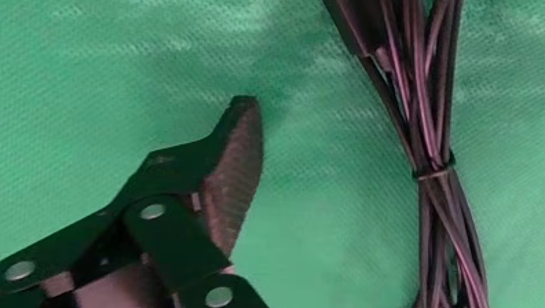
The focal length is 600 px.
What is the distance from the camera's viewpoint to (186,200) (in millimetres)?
118

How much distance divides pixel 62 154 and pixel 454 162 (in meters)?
0.100

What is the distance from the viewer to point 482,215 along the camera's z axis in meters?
0.173

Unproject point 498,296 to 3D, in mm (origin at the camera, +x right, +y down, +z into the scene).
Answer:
(72, 46, 186)

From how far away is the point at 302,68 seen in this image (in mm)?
155

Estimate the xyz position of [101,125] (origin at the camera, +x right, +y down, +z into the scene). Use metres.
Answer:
(-0.042, -0.008, 0.161)

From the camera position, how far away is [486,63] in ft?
0.504

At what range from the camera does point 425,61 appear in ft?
0.461

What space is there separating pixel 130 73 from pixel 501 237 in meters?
0.115

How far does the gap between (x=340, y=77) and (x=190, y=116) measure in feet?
0.129

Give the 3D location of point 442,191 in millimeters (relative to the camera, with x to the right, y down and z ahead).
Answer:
(45, 10, 155)

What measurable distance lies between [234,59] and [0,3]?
0.053 meters

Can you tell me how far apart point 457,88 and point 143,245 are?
93mm

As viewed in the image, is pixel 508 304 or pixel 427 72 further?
pixel 508 304

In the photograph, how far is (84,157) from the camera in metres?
0.165

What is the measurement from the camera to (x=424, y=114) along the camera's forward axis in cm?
14.6

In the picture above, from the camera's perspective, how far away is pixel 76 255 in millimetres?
107

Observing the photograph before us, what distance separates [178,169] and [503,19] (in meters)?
0.090

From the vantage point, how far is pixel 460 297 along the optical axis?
17.5 cm
